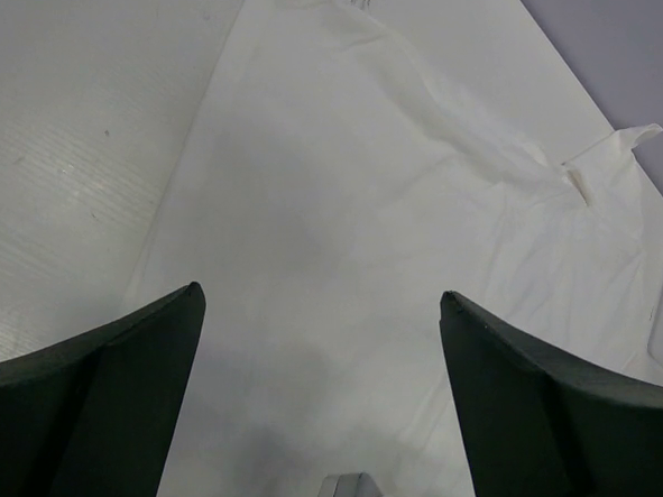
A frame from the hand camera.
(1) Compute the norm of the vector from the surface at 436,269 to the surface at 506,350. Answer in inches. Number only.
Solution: 14
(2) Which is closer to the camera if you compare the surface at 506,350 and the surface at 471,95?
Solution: surface at 506,350
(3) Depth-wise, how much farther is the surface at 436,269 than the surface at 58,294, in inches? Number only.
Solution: 6
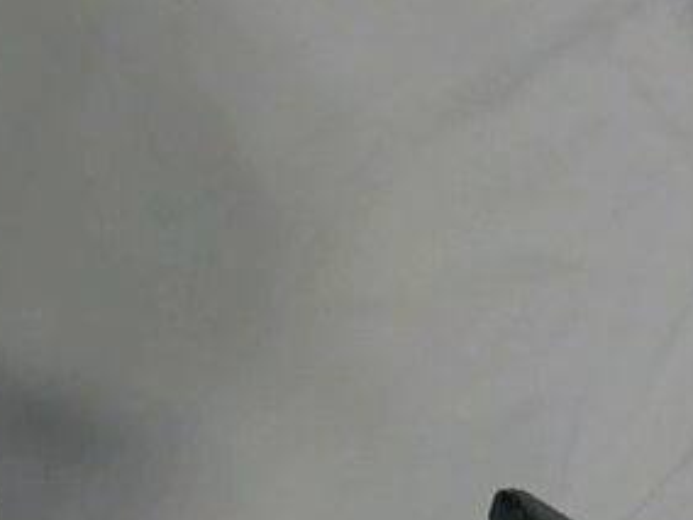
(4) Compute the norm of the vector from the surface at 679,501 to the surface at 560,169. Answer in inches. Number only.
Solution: 7
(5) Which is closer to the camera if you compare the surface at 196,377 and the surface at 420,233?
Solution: surface at 196,377
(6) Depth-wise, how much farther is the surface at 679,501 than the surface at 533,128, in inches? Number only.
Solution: 4
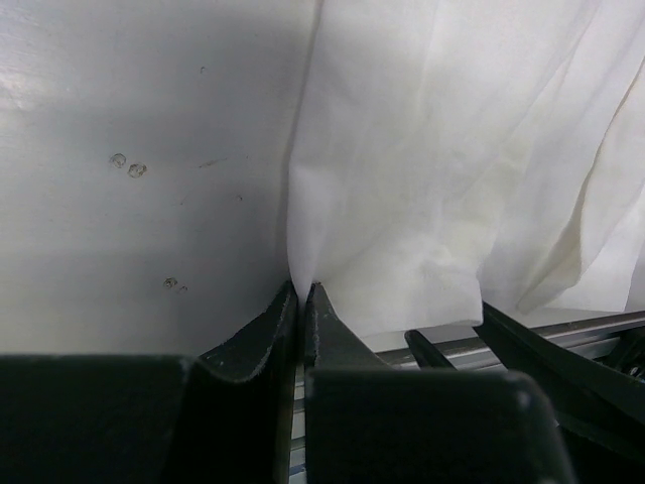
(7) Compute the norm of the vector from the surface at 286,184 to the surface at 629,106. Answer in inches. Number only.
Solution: 7
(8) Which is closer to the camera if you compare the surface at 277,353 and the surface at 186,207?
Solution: surface at 277,353
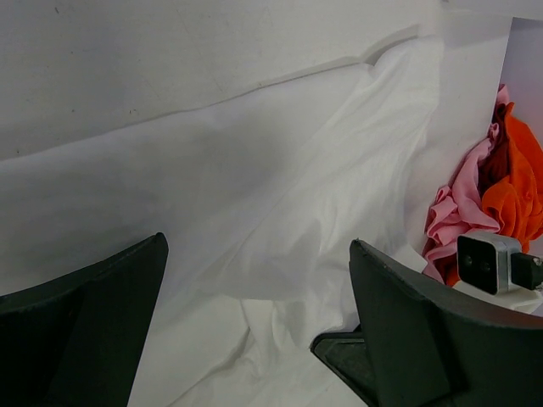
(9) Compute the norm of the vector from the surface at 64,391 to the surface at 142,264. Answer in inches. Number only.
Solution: 2
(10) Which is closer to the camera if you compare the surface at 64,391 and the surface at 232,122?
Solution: surface at 64,391
